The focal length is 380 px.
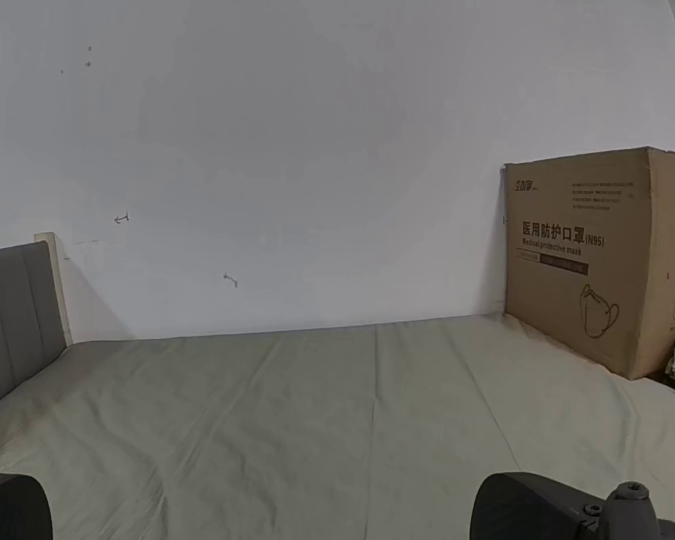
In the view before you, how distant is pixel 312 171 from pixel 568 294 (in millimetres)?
803

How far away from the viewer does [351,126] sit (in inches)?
43.49

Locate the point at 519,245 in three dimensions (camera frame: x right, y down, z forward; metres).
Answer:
(0.595, -0.084, 1.169)

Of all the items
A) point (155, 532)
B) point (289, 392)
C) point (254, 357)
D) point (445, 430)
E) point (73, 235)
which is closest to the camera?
point (155, 532)

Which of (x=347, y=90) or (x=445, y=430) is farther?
(x=347, y=90)

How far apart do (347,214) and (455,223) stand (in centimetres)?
35.4

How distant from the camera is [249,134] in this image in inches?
41.95

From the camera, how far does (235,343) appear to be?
3.399 ft

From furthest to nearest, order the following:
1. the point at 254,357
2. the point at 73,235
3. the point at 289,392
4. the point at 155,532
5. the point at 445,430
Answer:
the point at 73,235, the point at 254,357, the point at 289,392, the point at 445,430, the point at 155,532

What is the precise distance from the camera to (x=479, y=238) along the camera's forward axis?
1.223 metres

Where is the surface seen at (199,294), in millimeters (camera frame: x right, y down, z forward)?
(-421, 74, 1118)

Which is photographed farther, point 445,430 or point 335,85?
point 335,85

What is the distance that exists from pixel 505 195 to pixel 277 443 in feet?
3.502

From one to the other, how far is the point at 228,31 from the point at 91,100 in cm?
48.8

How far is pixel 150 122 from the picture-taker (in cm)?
101.1

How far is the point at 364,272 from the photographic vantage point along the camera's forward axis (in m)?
1.182

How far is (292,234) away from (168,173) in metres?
0.420

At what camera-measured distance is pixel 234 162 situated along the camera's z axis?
107.3cm

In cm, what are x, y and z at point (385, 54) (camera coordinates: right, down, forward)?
(17.4, -66.7, 107.9)

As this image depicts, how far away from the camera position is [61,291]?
102.8 centimetres

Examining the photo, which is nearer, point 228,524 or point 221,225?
point 228,524

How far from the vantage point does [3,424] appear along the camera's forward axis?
0.509 meters

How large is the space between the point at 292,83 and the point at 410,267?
0.670 metres
